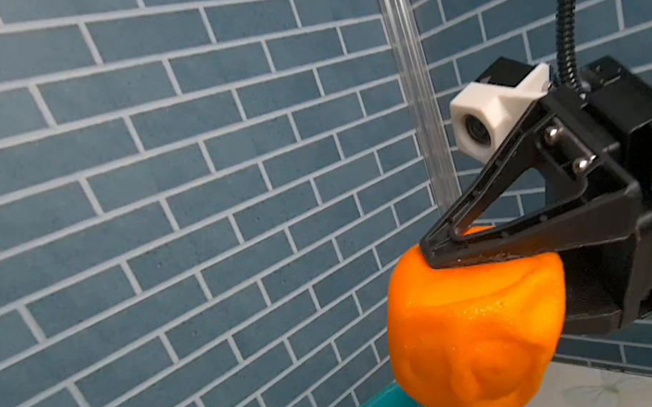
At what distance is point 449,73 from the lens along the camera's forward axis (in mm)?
764

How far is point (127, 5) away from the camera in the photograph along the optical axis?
597mm

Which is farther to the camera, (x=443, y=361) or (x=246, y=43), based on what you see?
(x=246, y=43)

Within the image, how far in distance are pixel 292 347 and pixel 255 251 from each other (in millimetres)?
130

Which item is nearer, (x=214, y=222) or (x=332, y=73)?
(x=214, y=222)

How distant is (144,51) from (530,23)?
460 millimetres

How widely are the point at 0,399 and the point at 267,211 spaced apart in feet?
1.036

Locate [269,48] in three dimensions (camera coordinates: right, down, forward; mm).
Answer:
(-62, -175, 683)

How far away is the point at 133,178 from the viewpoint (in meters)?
0.576

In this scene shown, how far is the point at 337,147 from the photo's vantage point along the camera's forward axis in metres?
0.726

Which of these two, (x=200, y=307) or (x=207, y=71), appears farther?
(x=207, y=71)

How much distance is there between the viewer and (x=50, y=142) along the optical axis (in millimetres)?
543

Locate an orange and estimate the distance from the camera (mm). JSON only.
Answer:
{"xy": [471, 340], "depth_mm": 160}

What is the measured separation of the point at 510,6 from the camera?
25.74 inches

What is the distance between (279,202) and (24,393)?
322 millimetres

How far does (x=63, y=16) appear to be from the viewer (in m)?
0.564

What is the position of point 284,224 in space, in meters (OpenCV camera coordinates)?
(-0.049, 0.032, 0.668)

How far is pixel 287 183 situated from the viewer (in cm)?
67.6
